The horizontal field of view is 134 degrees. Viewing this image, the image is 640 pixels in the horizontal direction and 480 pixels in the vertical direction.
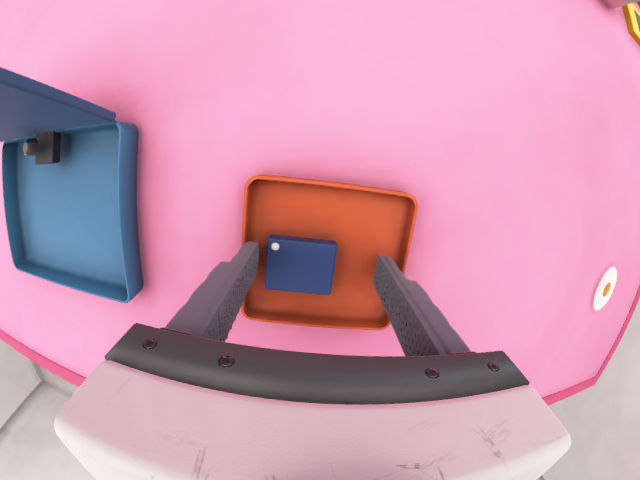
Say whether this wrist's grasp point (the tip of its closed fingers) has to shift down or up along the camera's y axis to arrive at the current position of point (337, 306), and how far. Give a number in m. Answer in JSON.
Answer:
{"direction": "down", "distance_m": 0.041}

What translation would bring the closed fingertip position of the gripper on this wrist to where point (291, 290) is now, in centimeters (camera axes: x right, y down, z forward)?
(-2.1, 2.2, 0.8)

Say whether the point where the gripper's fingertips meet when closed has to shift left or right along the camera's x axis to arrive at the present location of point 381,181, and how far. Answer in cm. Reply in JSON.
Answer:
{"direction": "right", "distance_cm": 5.1}

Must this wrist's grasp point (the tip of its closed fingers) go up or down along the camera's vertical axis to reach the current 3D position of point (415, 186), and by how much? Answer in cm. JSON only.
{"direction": "up", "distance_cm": 6.2}

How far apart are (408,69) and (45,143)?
336 millimetres

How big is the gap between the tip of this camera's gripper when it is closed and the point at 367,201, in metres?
0.062

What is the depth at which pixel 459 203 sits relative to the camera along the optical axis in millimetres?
218

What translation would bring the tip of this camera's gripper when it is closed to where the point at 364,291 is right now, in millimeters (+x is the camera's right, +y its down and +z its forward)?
(41, 27, 26)

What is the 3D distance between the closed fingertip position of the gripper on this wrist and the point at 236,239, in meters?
0.071

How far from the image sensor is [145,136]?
0.190 m

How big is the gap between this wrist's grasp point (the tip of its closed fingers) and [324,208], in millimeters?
43

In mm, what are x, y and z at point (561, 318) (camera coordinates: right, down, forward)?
(342, 111, 269)

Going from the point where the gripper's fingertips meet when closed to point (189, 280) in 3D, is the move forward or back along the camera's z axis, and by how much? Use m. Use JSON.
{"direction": "forward", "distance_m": 0.022}

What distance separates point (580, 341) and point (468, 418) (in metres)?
0.491

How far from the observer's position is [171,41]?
167 mm

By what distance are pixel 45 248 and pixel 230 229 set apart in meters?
0.257

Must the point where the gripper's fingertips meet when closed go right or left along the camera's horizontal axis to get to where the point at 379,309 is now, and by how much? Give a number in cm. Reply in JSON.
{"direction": "right", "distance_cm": 5.6}

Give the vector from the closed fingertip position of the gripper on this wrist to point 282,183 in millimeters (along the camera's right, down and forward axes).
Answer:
(-27, -61, -4)

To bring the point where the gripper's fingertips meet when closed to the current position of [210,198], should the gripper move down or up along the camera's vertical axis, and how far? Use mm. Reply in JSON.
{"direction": "up", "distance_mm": 52}

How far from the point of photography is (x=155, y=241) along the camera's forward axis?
217mm
